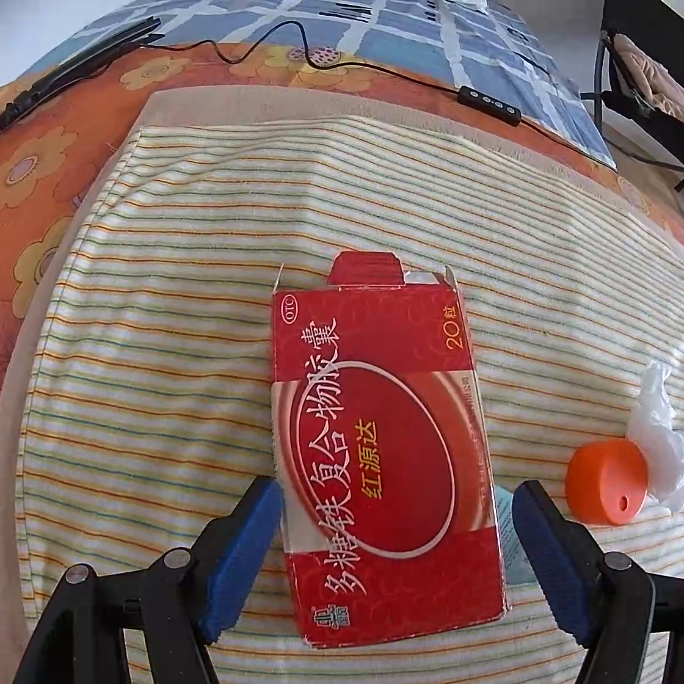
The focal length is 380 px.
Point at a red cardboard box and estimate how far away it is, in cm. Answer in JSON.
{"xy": [383, 462], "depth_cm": 12.8}
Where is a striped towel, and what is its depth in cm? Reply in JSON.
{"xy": [145, 425], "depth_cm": 12.9}
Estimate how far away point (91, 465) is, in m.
0.116
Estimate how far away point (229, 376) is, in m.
0.142
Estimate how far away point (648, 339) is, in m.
0.233
